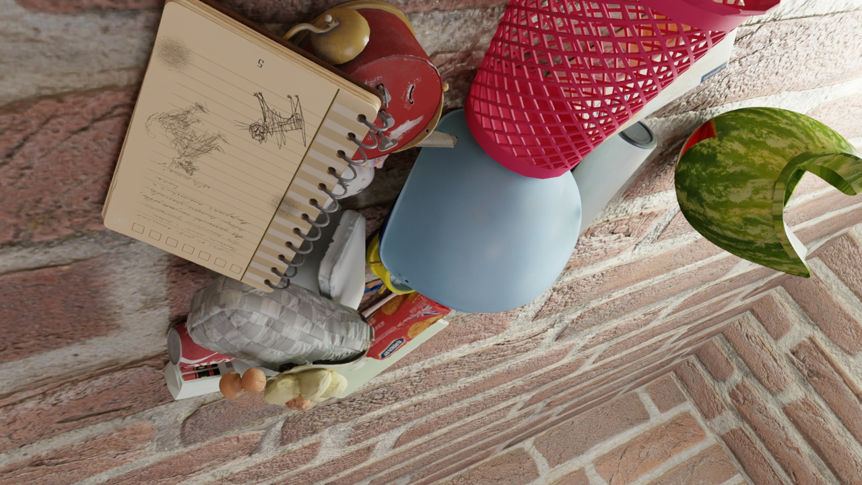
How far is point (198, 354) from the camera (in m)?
0.714
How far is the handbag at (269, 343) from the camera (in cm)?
62.1
